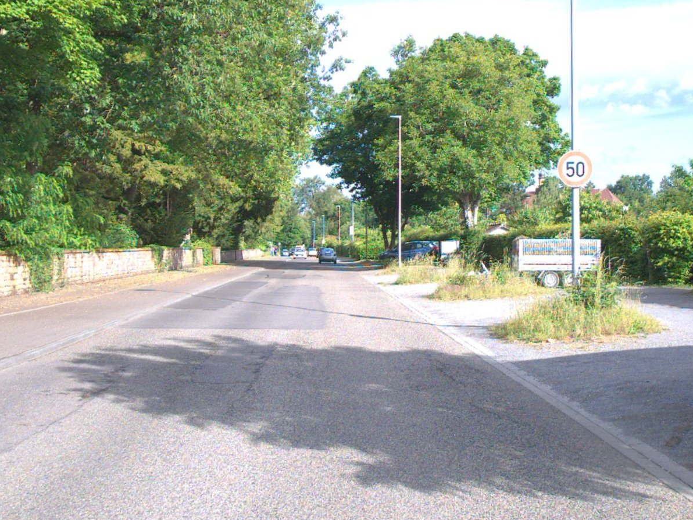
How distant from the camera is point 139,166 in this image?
44193mm

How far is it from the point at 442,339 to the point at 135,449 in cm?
853

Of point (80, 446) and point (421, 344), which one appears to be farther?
point (421, 344)

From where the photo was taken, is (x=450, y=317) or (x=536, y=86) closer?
(x=450, y=317)

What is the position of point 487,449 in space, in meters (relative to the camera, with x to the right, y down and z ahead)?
(0.98, 1.26, 6.53)

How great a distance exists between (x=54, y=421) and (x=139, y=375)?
2.65 m

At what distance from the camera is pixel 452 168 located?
54442 mm

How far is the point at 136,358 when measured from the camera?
1121cm

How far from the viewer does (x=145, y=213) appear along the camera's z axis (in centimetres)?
5771

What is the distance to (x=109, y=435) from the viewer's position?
6.71 meters

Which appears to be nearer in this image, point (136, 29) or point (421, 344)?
point (421, 344)

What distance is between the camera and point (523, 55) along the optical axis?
2507 inches

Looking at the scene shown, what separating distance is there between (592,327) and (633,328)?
0.60 metres

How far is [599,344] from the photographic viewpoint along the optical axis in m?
12.5

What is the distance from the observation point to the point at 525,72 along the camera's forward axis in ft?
186

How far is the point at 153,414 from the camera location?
7552 millimetres

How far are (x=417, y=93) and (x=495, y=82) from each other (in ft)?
16.2

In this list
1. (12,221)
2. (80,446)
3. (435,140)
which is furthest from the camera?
(435,140)

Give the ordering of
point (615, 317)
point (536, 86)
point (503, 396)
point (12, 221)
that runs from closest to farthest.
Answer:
point (503, 396), point (615, 317), point (12, 221), point (536, 86)

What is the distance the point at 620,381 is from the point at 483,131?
45.3m

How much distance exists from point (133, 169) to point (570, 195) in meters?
21.7

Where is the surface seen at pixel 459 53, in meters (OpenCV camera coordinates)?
(6.65, -11.53, 54.91)

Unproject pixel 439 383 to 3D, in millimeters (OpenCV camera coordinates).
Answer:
(945, 1193, 9511)
